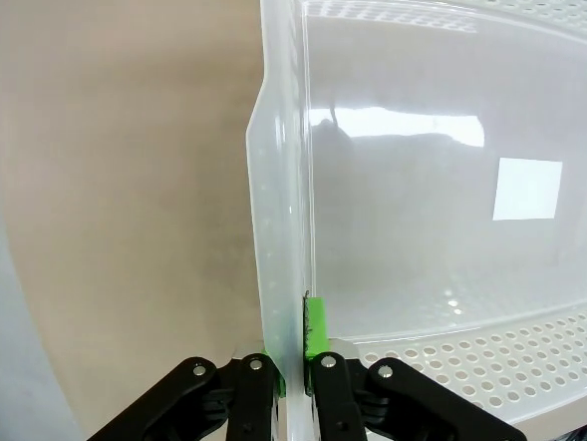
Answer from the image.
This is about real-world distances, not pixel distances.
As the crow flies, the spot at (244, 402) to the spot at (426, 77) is 158 mm.
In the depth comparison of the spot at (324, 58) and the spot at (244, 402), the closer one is the spot at (244, 402).
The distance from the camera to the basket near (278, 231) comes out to 105 mm.
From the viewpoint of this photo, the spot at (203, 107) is 162 mm away.
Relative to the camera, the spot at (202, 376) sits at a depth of 95 mm.
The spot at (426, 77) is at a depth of 159 mm.
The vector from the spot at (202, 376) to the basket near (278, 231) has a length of 48 mm.
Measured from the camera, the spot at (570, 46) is 153 mm away.
